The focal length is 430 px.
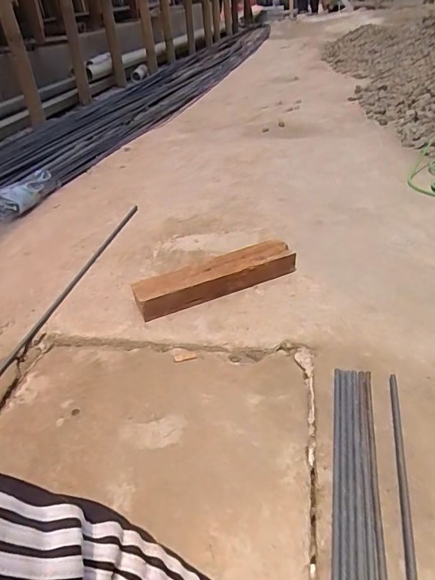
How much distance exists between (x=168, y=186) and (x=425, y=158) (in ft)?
2.824

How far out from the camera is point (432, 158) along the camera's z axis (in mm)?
1414

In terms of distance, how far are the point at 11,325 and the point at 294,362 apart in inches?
22.83

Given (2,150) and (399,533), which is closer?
(399,533)

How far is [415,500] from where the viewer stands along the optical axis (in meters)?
0.539

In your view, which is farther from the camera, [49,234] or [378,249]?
[49,234]

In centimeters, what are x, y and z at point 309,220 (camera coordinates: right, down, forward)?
(24.1, -18.2, 113.7)

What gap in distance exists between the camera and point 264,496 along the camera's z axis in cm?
56.4

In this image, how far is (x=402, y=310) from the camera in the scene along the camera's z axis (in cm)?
81.3

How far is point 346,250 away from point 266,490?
24.23 inches

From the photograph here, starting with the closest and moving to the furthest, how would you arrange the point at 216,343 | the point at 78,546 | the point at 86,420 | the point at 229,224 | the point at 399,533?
the point at 78,546 → the point at 399,533 → the point at 86,420 → the point at 216,343 → the point at 229,224

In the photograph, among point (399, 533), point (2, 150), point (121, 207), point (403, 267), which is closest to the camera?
point (399, 533)

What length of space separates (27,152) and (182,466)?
6.206ft

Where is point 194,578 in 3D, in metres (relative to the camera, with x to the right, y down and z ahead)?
(-0.015, 0.186, 0.284)

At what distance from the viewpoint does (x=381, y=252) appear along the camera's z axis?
3.275ft

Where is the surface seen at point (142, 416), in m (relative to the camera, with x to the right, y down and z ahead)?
(-0.117, 0.198, 0.684)

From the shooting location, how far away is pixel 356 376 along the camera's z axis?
2.285 ft

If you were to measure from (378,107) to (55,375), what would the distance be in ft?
6.409

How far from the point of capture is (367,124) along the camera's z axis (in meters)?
1.883

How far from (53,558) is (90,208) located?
1.269 metres

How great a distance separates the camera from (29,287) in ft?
3.339

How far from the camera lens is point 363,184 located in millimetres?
1327
